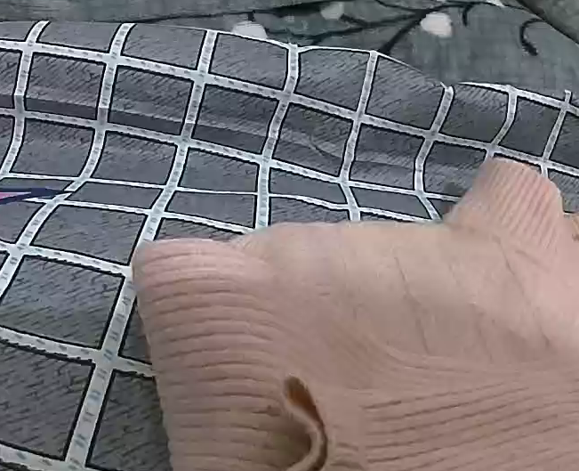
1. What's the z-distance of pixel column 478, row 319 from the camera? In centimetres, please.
17.9 centimetres
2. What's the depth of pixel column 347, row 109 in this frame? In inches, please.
10.9 inches
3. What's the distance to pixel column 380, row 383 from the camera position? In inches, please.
5.5 inches
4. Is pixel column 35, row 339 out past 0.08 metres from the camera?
yes
